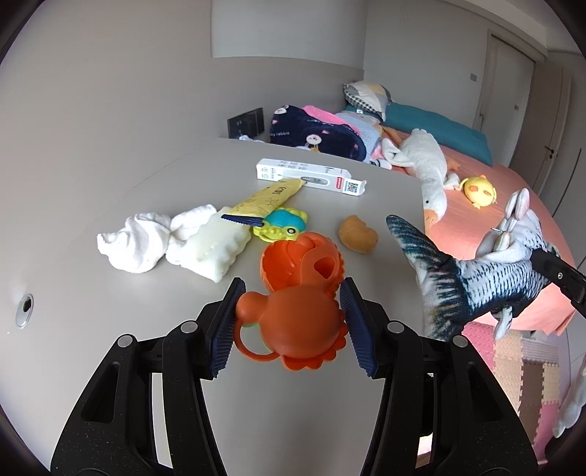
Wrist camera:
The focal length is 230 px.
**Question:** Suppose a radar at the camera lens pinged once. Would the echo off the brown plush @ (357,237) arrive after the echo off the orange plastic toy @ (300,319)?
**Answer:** Yes.

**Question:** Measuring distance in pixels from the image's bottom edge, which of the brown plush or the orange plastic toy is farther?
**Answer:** The brown plush.

